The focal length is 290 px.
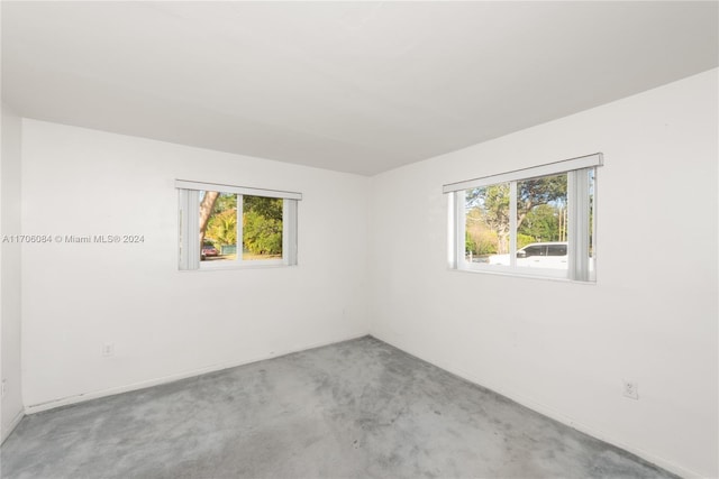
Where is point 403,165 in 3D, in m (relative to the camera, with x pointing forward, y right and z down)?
(3.75, 0.57, -0.95)

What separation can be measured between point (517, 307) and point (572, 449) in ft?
3.32

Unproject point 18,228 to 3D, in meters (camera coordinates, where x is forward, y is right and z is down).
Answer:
(2.29, -2.65, -0.09)

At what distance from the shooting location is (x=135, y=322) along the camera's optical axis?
274 cm

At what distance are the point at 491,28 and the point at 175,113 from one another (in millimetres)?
2190

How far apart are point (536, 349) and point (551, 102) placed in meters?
1.92

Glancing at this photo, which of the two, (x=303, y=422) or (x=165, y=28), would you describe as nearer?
(x=165, y=28)

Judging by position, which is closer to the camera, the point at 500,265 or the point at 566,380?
the point at 566,380

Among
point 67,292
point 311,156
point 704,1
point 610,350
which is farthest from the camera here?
point 311,156

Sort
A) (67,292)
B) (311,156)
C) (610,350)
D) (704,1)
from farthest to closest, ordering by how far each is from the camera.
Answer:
1. (311,156)
2. (67,292)
3. (610,350)
4. (704,1)

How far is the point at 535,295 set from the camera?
8.06 ft

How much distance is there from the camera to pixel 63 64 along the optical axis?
1.62m

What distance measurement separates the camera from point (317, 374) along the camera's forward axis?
3.06 m

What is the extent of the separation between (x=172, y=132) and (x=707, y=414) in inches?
168

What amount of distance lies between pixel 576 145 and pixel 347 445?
2.73 meters

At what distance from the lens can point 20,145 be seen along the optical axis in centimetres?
231

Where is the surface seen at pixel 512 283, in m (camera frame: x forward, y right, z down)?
(2.62, 1.37, 0.39)

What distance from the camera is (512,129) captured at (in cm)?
254

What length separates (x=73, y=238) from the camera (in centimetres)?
250

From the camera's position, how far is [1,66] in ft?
5.37

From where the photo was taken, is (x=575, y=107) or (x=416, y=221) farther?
(x=416, y=221)

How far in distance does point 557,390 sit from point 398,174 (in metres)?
2.78

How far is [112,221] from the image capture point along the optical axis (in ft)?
8.69
